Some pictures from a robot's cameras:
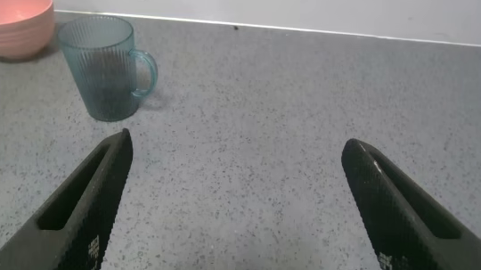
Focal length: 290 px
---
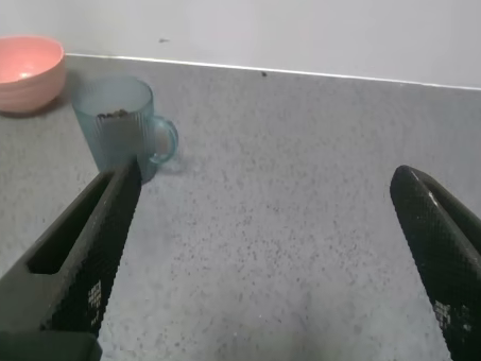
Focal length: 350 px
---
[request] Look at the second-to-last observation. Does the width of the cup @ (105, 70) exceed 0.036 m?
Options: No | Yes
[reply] Yes
